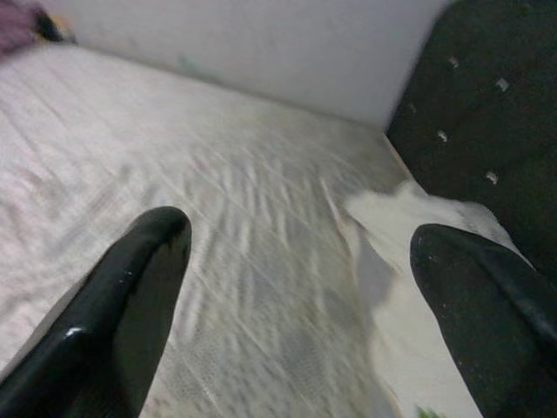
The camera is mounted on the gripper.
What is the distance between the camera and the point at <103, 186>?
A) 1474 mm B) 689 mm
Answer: B) 689 mm
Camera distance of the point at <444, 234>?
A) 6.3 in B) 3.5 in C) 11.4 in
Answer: B) 3.5 in
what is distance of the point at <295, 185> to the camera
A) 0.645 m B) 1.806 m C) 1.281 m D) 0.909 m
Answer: D) 0.909 m
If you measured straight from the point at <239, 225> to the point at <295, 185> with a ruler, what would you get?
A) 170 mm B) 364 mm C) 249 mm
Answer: C) 249 mm
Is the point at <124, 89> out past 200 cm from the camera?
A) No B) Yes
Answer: A) No
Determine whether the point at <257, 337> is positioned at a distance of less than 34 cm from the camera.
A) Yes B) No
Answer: B) No
